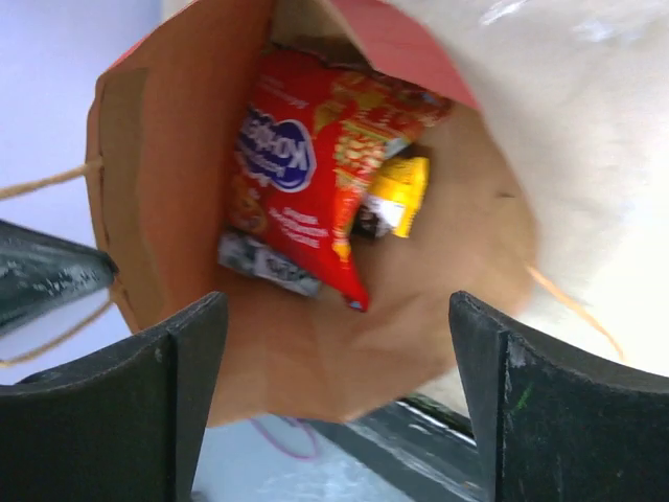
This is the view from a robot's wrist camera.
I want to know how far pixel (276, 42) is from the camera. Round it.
38 centimeters
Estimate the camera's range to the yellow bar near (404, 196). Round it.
33 centimeters
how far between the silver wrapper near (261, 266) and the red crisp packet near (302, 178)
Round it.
12 centimeters
